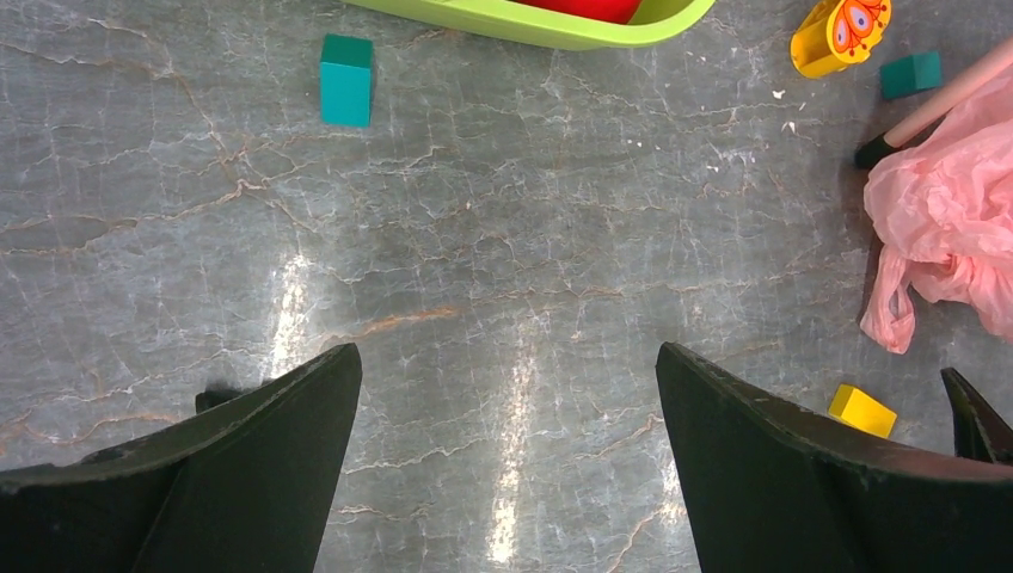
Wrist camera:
> Is the teal cube at pixel (x=347, y=56) on the right-hand or left-hand side of the plastic bag at pixel (x=940, y=184) in this picture?
Left.
> Is the teal cube at pixel (x=347, y=56) less than 5.4 centimeters wide from edge to edge? (yes/no)
Yes.
